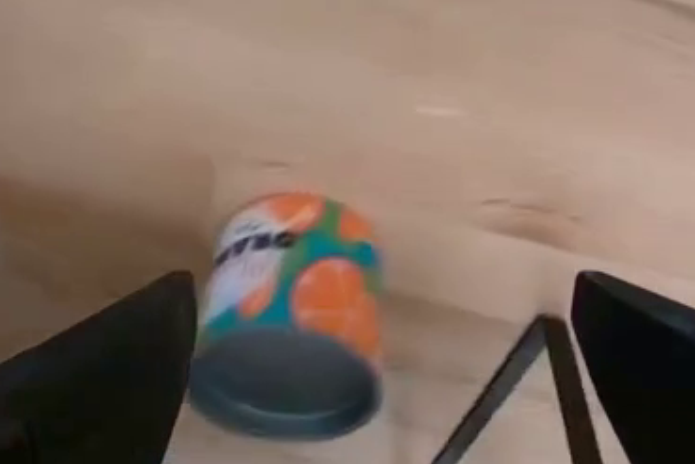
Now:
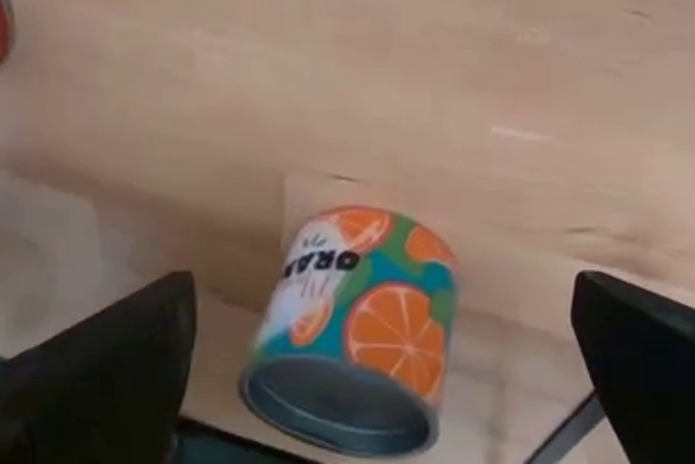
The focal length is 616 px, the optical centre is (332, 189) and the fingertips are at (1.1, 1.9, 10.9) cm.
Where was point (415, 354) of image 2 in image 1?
[355, 320]
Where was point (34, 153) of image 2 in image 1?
out of view
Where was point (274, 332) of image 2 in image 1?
[219, 312]
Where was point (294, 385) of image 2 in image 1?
[239, 367]
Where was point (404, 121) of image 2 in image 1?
[334, 102]
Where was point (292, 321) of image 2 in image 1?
[237, 299]
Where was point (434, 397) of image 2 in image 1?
[376, 361]
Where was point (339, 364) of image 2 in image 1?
[289, 332]
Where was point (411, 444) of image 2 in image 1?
[349, 420]
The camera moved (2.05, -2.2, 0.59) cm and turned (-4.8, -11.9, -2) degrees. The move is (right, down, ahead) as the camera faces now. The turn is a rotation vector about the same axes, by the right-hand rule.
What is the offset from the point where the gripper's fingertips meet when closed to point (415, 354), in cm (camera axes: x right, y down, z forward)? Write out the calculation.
Match in image 1: (355, 320)
Lens distortion: small
Without the rotation = (355, 320) rotated by (4.8, 11.9, 2) degrees = (481, 273)
Parallax in y = 273 - 354 = -81 px
Pixels from centre = 273 - 189 = 84 px
Depth = (focal length * move down - pixels from centre * move ahead) / parallax = (616 * (-2.2) - 84 * 0.59) / (-81) = (-1355.2 - 49.56) / (-81) = -1404.76 / (-81) = 17.3 cm
Right of the camera = (x - centre x) * depth / focal length = (415 - 332) * 17.3 / 616 = 2.3 cm
Down from the camera = (y - centre y) * depth / focal length = (354 - 189) * 17.3 / 616 = 4.6 cm
Offset = (right, down, depth) - fingertips = (2.3, 4.6, 17.3) - (1.1, 1.9, 10.9) = (1.2, 2.7, 6.4) cm
Between the fingers? no
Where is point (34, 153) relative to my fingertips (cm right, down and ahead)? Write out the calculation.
Match in image 1: out of view, so can't triangulate
Depth by eye: about 23.2 cm
Right of the camera = (x - centre x) * depth / focal length = (34 - 332) * 23.2 / 616 = -11.2 cm
Down from the camera = (y - centre y) * depth / focal length = (153 - 189) * 23.2 / 616 = -1.4 cm
Offset = (right, down, depth) - fingertips = (-11.2, -1.4, 23.2) - (1.1, 1.9, 10.9) = (-12.3, -3.3, 12.3) cm
Between the fingers? no
